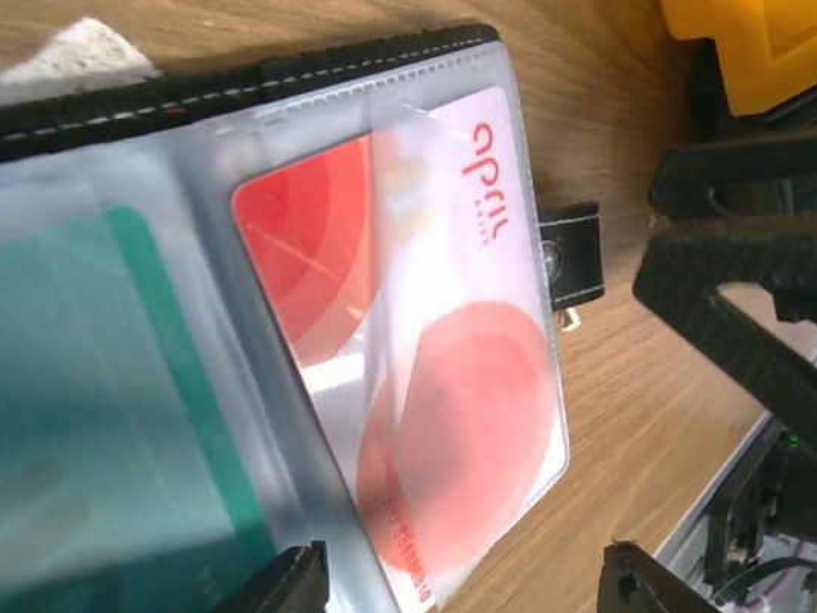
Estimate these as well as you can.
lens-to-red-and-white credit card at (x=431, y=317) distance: 10.1 centimetres
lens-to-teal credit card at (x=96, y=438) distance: 6.9 centimetres
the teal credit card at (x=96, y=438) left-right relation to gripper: left
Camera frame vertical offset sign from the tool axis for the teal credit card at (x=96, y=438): up
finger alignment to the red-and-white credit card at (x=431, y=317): left: 0.5 centimetres; up: 3.6 centimetres
